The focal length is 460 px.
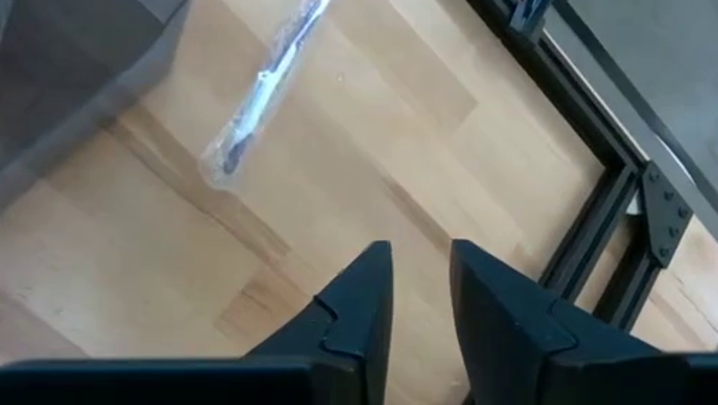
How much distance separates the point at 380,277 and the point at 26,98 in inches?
8.82

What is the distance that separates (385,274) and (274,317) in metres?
0.183

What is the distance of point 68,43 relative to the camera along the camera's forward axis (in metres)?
0.234

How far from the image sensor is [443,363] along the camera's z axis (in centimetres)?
28.8

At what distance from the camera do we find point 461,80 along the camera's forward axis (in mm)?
317

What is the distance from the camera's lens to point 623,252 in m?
0.346

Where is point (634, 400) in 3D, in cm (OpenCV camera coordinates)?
(2.5, 1.8, 4.0)

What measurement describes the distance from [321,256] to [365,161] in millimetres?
64

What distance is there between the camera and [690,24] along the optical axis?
1772 millimetres

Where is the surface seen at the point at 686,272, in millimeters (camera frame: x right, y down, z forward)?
(280, 60, 380)

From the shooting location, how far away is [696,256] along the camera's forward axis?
38.6cm

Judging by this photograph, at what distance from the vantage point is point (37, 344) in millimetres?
220

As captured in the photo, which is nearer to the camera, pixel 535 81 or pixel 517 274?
pixel 517 274

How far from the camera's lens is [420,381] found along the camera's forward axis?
0.282 m

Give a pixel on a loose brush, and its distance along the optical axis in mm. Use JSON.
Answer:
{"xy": [280, 50], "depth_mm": 271}

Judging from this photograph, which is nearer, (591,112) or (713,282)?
(591,112)

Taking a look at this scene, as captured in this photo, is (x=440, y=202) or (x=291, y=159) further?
(x=440, y=202)

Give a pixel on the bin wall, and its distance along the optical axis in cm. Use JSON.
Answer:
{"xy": [70, 68], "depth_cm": 23.4}

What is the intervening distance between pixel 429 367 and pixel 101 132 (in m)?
0.224
